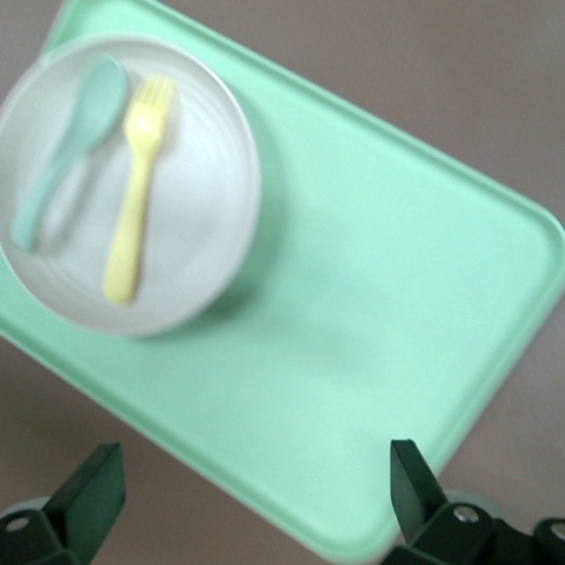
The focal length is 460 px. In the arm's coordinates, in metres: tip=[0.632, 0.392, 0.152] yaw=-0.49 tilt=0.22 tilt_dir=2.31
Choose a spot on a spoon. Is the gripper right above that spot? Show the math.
Spoon: at (102, 91)
Going straight down, the gripper lands at: (314, 362)
Error right in the image ~ -0.140 m
Error up in the image ~ 0.185 m
Image right, in the arm's axes = (cos(yaw), sin(yaw)) = (cos(-0.49), sin(-0.49)) = (0.882, -0.471)
Image up, in the arm's axes = (-sin(yaw), cos(yaw)) = (0.471, 0.882)
Move = error right * image right + error up * image up = -0.140 * (0.882, -0.471) + 0.185 * (0.471, 0.882) = (-0.036, 0.229) m
New position = tip + move = (0.632, 0.392) + (-0.036, 0.229) = (0.596, 0.621) m
Distance to move = sqrt((-0.036)**2 + 0.229**2) = 0.232 m
Lined up (within 0.02 m)? 0.232 >= 0.02, so no
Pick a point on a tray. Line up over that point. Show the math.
Tray: at (400, 277)
Going straight down, the gripper lands at: (314, 362)
Error right in the image ~ 0.057 m
Error up in the image ~ 0.057 m
Image right, in the arm's axes = (cos(yaw), sin(yaw)) = (cos(-0.49), sin(-0.49)) = (0.882, -0.471)
Image up, in the arm's axes = (-sin(yaw), cos(yaw)) = (0.471, 0.882)
Move = error right * image right + error up * image up = 0.057 * (0.882, -0.471) + 0.057 * (0.471, 0.882) = (0.077, 0.023) m
New position = tip + move = (0.632, 0.392) + (0.077, 0.023) = (0.709, 0.415) m
Distance to move = sqrt(0.077**2 + 0.023**2) = 0.080 m
Lined up already (within 0.02 m)? 0.080 >= 0.02, so no
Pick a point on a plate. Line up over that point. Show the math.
Plate: at (205, 197)
Going straight down, the gripper lands at: (314, 362)
Error right in the image ~ -0.073 m
Error up in the image ~ 0.114 m
Image right, in the arm's axes = (cos(yaw), sin(yaw)) = (cos(-0.49), sin(-0.49)) = (0.882, -0.471)
Image up, in the arm's axes = (-sin(yaw), cos(yaw)) = (0.471, 0.882)
Move = error right * image right + error up * image up = -0.073 * (0.882, -0.471) + 0.114 * (0.471, 0.882) = (-0.011, 0.135) m
New position = tip + move = (0.632, 0.392) + (-0.011, 0.135) = (0.621, 0.527) m
Distance to move = sqrt((-0.011)**2 + 0.135**2) = 0.135 m
Lined up already (within 0.02 m)? 0.135 >= 0.02, so no
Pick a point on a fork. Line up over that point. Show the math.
Fork: at (145, 120)
Going straight down, the gripper lands at: (314, 362)
Error right in the image ~ -0.110 m
Error up in the image ~ 0.164 m
Image right, in the arm's axes = (cos(yaw), sin(yaw)) = (cos(-0.49), sin(-0.49)) = (0.882, -0.471)
Image up, in the arm's axes = (-sin(yaw), cos(yaw)) = (0.471, 0.882)
Move = error right * image right + error up * image up = -0.110 * (0.882, -0.471) + 0.164 * (0.471, 0.882) = (-0.020, 0.196) m
New position = tip + move = (0.632, 0.392) + (-0.020, 0.196) = (0.612, 0.588) m
Distance to move = sqrt((-0.020)**2 + 0.196**2) = 0.197 m
Lined up already (within 0.02 m)? 0.197 >= 0.02, so no
